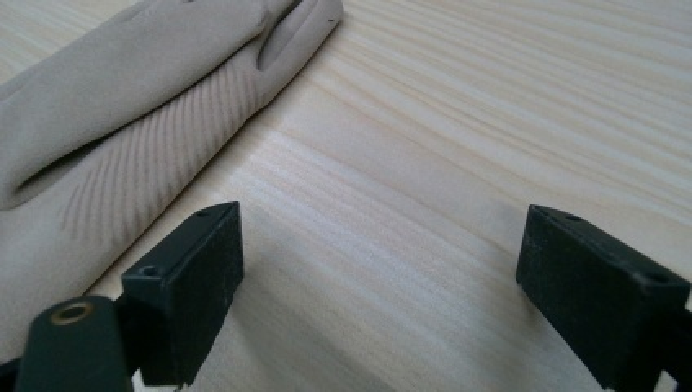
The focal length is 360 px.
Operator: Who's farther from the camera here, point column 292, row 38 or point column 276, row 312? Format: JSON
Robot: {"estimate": "point column 292, row 38"}
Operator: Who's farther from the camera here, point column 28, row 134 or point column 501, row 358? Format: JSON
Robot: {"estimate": "point column 28, row 134"}
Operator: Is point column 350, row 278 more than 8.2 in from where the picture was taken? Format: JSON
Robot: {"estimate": false}
